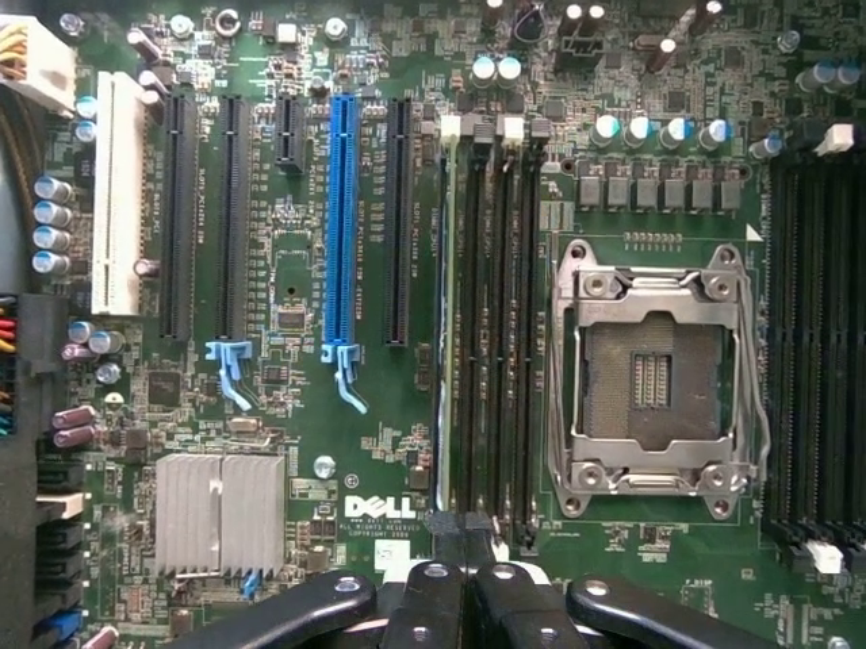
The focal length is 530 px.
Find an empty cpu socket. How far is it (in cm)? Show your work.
Pixel: (659, 367)
Edge pixels: (651, 494), (655, 268)
Size in pixels = √((655 - 651)² + (494 - 268)²) = 226 px
Real size ≈ 8.4 cm
Distance from the camera = focal length × real size / size in pixels = 530 × 8.4 / 226 = 19.7 cm
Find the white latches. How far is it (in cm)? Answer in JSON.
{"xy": [449, 129], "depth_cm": 18.5}
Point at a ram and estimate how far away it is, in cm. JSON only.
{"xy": [443, 340], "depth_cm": 20.0}
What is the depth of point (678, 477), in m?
0.197
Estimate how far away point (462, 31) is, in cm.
20.3
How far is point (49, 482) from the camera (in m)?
0.194
